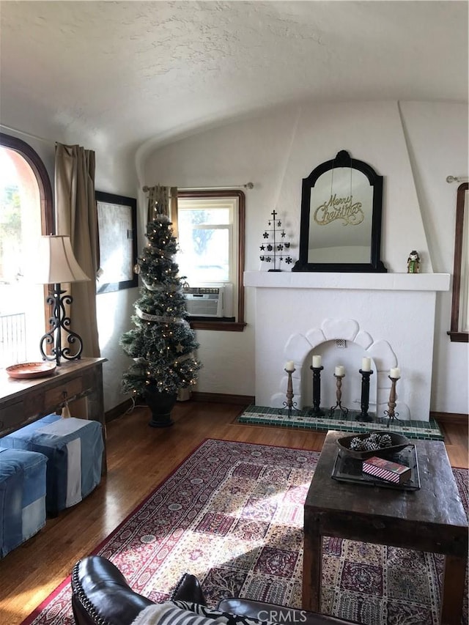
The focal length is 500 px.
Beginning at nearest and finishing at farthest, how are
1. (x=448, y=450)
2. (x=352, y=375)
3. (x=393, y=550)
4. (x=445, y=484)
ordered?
(x=445, y=484)
(x=393, y=550)
(x=448, y=450)
(x=352, y=375)

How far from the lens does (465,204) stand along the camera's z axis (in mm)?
4379

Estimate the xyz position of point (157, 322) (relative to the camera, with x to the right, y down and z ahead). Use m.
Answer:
(-0.67, 0.08, 4.31)

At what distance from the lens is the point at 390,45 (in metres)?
3.06

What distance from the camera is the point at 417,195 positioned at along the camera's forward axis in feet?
14.6

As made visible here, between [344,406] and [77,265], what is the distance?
287 cm

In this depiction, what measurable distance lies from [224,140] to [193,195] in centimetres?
63

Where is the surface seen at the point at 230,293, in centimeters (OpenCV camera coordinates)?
(-4, -20, 511)

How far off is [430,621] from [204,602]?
115cm

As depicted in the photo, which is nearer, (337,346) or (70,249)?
(70,249)

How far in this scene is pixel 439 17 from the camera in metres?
2.65

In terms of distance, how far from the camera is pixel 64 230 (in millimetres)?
3641

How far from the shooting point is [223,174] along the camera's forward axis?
4.95 meters

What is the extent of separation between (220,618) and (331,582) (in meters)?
1.53

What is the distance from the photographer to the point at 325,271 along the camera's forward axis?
467cm

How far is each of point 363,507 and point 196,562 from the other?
3.26 feet

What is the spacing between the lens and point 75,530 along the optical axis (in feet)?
9.25

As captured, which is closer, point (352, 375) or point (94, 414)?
point (94, 414)

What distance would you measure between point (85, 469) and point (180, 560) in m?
0.93

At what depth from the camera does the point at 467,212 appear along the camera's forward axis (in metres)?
4.38

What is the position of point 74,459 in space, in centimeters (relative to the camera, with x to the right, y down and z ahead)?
(-97, 89, 299)

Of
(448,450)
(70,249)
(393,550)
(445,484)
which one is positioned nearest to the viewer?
(445,484)

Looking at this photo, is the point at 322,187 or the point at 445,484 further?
the point at 322,187
